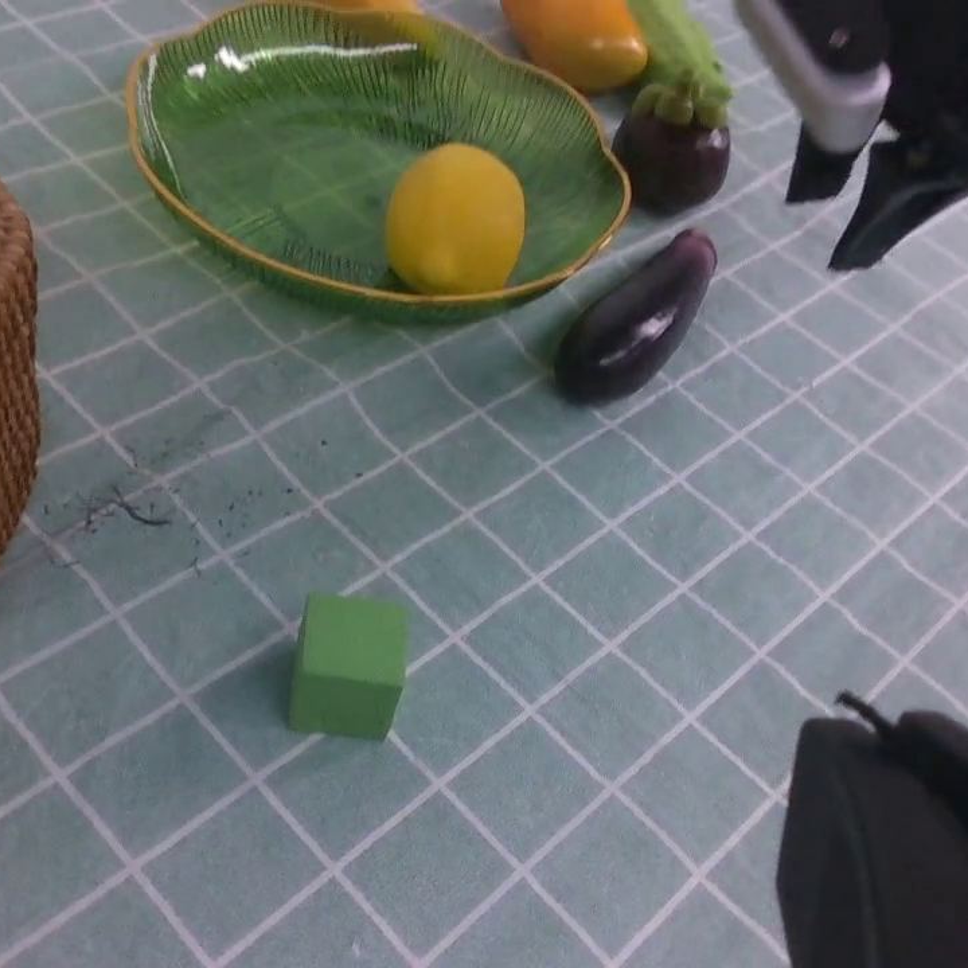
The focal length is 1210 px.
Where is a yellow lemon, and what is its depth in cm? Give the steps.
Pixel: (457, 203)
Endpoints: (455, 143), (455, 295)
Apparent size = 295 - 143 = 152 px
Real size ~ 6.9 cm
Distance = focal length * real size / apparent size = 1210 * 6.9 / 152 = 54.9 cm
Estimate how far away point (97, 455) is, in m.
0.508
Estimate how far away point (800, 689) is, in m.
0.496
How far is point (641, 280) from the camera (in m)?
0.586
